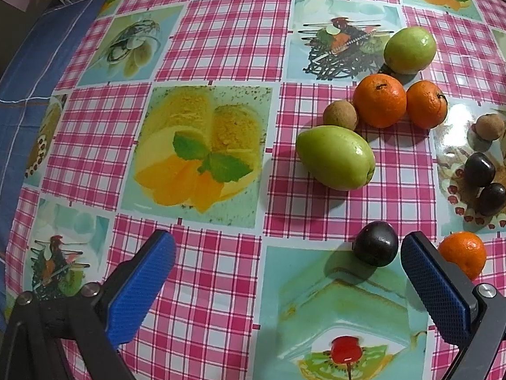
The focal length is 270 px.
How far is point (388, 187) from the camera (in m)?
0.185
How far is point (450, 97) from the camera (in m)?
0.210
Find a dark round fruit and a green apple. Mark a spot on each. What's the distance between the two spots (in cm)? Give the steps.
Dark round fruit: at (375, 246), depth ≈ 14.9 cm
Green apple: at (336, 156), depth ≈ 15.8 cm
Offset across the image ≈ 5.9 cm
Depth offset = 15.8 - 14.9 = 0.9 cm
Total distance = sqrt(offset across the image^2 + depth offset^2) = sqrt(5.9^2 + 0.9^2) = 6.0 cm
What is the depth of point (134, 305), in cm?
6.8
